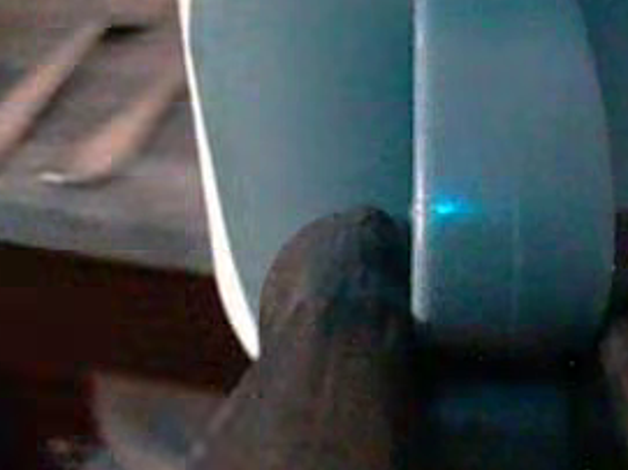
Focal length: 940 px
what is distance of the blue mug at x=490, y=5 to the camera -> Roughly 8.1 cm
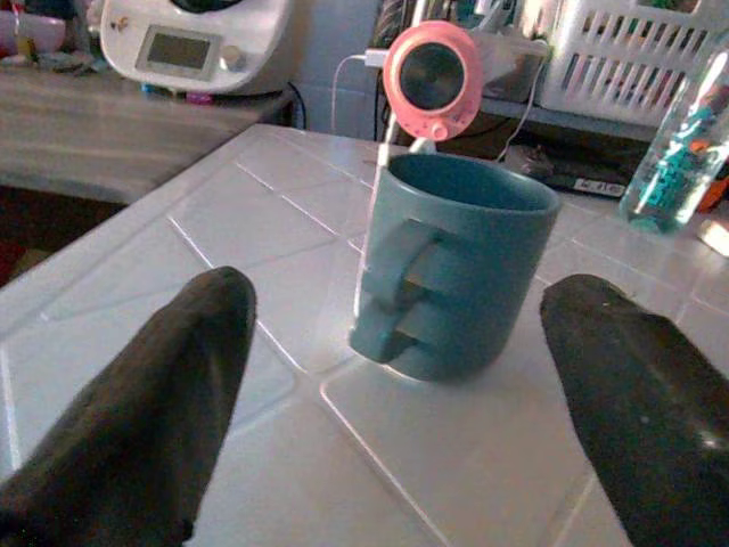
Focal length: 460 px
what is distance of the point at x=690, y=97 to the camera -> Roughly 41.8 cm
